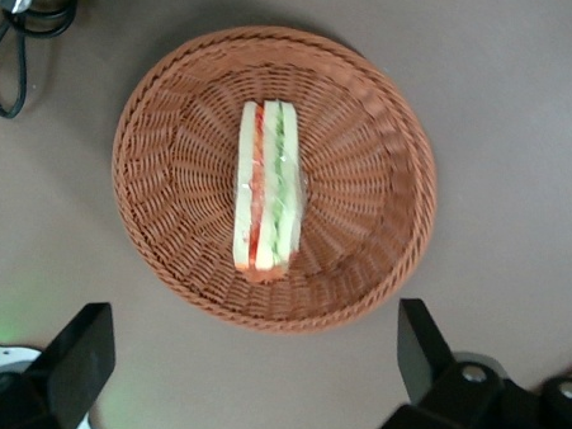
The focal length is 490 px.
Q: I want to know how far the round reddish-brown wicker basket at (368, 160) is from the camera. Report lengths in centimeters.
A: 45.9 cm
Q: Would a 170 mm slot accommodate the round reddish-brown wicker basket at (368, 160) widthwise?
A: no
